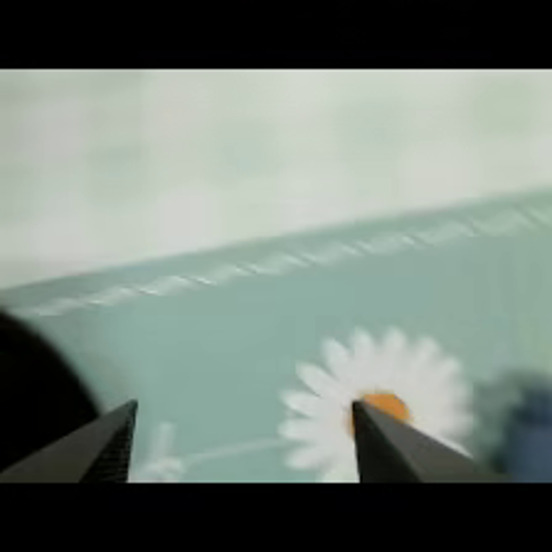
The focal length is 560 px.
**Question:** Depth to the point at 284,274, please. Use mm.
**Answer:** ~374 millimeters

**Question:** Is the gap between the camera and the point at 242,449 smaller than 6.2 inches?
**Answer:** No

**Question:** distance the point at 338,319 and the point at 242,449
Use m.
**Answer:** ~0.107 meters

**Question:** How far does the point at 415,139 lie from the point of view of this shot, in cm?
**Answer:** ~37.3 centimeters

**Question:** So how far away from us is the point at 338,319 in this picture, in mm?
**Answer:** ~372 millimeters

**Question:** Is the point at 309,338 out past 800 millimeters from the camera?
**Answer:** No

